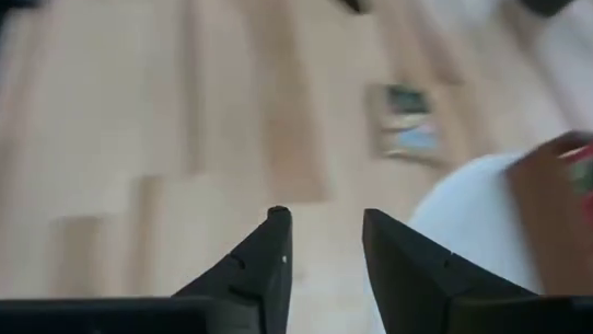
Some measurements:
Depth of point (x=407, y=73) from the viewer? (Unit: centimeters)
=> Approx. 33 centimeters.
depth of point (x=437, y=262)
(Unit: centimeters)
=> Approx. 7 centimeters.
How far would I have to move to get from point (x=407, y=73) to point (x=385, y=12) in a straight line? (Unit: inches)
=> Approx. 3 inches.
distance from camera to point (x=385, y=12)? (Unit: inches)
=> Approx. 15 inches.
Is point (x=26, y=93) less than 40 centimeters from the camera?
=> Yes.
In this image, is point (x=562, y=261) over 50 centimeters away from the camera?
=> No.
